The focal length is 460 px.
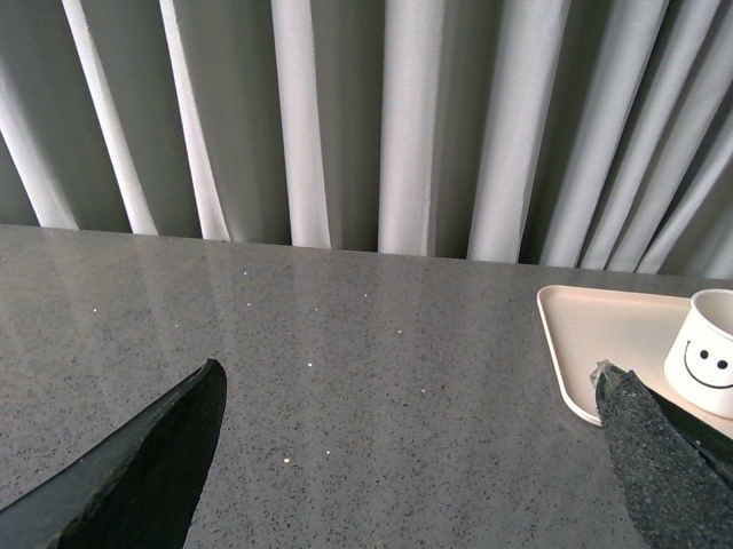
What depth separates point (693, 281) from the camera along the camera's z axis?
24.48 inches

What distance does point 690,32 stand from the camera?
46.0cm

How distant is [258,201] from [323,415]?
1.259ft

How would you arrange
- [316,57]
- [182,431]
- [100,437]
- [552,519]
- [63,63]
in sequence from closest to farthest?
[182,431] < [552,519] < [100,437] < [316,57] < [63,63]

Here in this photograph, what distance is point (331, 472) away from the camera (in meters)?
0.355

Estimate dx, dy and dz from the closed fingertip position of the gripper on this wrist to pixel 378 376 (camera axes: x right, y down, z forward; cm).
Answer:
(0.4, 7.2, 34.6)

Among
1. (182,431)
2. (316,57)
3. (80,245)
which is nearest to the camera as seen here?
(182,431)

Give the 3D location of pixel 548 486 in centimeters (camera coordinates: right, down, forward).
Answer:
(14.0, 15.8, 34.9)

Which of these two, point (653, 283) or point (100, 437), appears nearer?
point (100, 437)

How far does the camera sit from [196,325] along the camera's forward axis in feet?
1.690

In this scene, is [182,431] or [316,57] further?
[316,57]

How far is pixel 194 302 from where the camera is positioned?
1.815 ft

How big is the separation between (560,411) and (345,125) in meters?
0.419

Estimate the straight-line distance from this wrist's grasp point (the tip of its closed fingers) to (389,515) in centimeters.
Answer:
26.9

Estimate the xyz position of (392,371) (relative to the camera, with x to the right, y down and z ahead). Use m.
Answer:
(0.026, 0.089, 0.454)

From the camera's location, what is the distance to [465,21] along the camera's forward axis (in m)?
0.502

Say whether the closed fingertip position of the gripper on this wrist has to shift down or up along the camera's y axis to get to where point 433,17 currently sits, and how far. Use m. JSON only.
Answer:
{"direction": "up", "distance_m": 0.302}

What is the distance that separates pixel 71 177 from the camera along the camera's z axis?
0.686 m

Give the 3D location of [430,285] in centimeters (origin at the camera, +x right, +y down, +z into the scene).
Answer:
(8.4, 0.5, 59.7)

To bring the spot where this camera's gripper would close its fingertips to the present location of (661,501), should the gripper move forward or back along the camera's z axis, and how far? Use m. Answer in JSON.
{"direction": "back", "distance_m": 0.023}

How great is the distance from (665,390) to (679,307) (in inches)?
6.82

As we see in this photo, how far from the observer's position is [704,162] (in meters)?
0.550

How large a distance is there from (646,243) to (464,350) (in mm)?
329

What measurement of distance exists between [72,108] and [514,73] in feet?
1.963

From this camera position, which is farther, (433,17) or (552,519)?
(433,17)

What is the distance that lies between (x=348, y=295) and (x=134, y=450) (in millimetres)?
504

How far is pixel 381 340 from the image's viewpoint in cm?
49.7
